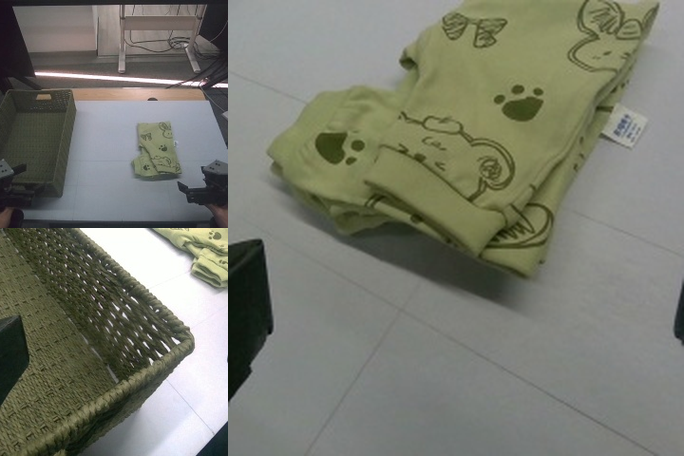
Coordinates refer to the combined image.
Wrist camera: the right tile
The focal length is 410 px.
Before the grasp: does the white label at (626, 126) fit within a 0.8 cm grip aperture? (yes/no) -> no
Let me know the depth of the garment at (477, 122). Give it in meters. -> 0.23 m
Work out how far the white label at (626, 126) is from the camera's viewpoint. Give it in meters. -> 0.25 m
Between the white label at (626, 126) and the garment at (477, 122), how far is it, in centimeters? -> 9 cm
